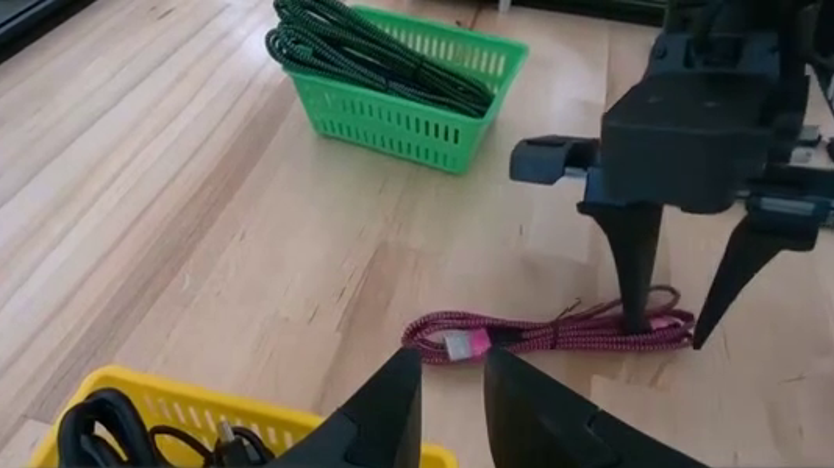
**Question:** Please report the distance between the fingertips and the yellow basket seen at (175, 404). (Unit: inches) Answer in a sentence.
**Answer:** Measured from the fingertips, the yellow basket seen at (175, 404) is 5.7 inches away.

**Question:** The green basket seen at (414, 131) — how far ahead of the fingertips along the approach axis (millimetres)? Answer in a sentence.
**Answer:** Ignoring sideways offset, the green basket seen at (414, 131) is ahead of the fingertips along the tool axis by 272 millimetres.

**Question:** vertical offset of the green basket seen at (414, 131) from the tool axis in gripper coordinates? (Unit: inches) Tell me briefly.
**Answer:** Go 1.4 inches up.

